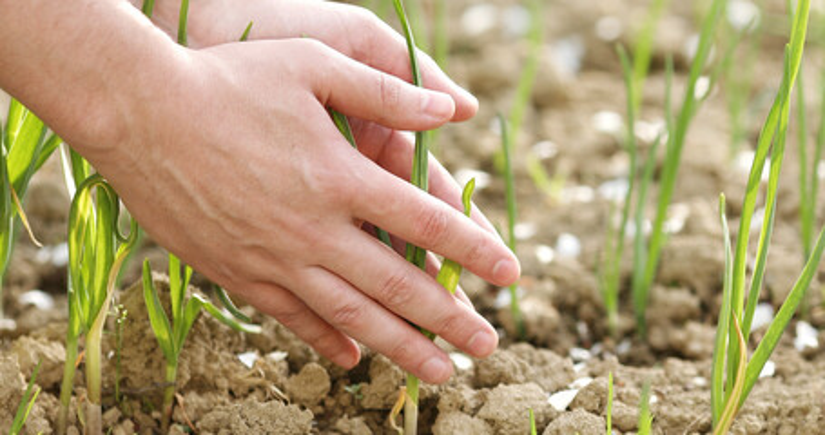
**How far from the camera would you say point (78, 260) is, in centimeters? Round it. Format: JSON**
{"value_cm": 65}

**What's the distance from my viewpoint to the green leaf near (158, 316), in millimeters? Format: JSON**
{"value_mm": 660}

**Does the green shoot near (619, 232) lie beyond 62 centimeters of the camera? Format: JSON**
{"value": true}

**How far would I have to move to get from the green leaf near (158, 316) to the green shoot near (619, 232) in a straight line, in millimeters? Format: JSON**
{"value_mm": 287}

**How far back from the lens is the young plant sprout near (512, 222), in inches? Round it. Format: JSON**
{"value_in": 31}

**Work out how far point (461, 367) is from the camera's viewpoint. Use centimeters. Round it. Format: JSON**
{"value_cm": 74}

